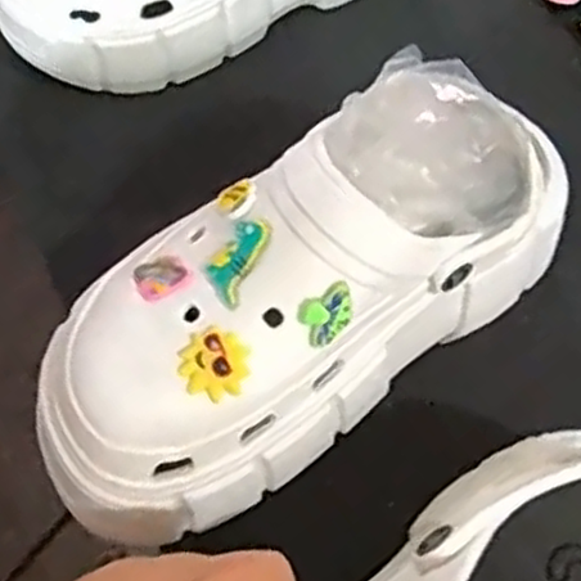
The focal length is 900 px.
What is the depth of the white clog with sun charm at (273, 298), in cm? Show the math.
Opposite edges: (58, 496), (532, 120)
Actual size ≈ 25.2 cm
Size in the image = √((532 − 58)² + (496 − 120)²) = 605 px
Depth = focal length × actual size ÷ size in the image = 900 × 25.2 ÷ 605 = 37.5 cm
